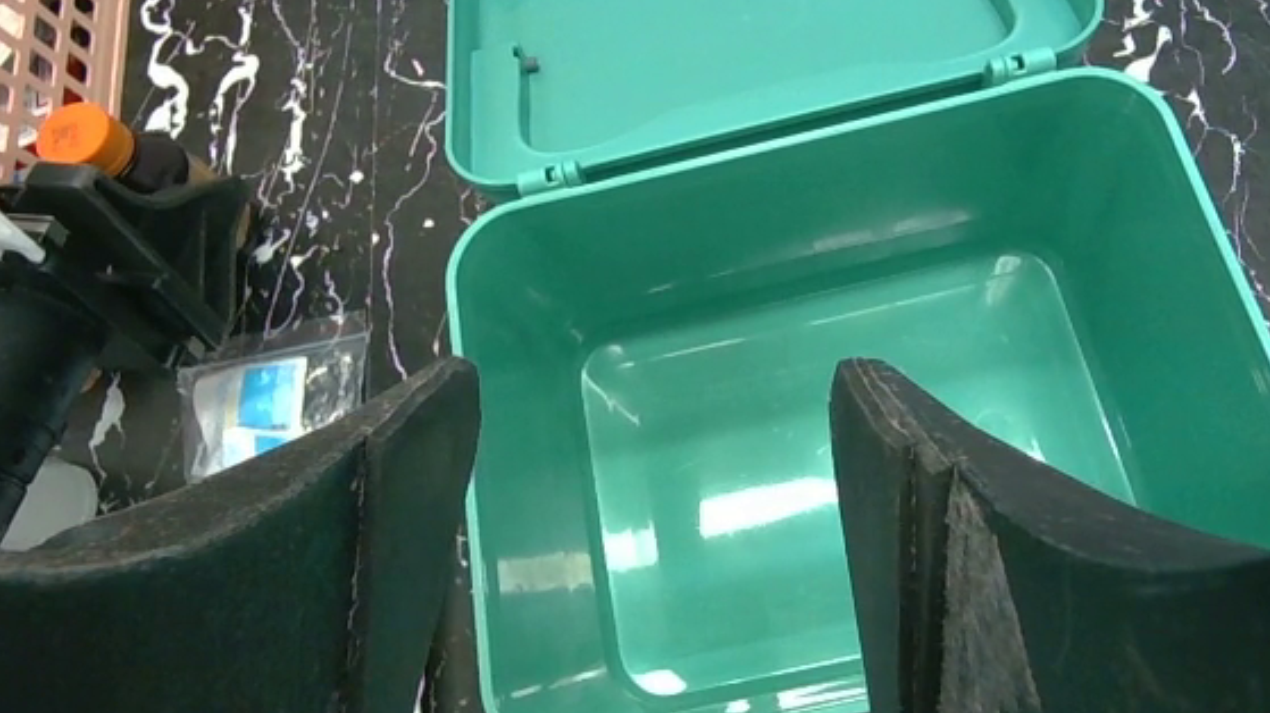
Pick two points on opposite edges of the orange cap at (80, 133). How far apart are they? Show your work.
Actual size: about 3.4 cm
Endpoints: (43, 125), (133, 146)
Size in pixels = sqrt((133 - 43)^2 + (146 - 125)^2) = 92 px
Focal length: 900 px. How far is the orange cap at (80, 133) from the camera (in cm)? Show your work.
Distance = focal length * actual size / size in pixels = 900 * 3.4 / 92 = 33.3 cm
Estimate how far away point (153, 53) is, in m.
0.48
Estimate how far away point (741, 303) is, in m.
0.37
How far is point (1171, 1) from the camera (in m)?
0.40
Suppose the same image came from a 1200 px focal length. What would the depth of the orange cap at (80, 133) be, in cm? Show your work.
Distance = focal length * actual size / size in pixels = 1200 * 3.4 / 92 = 44.3 cm
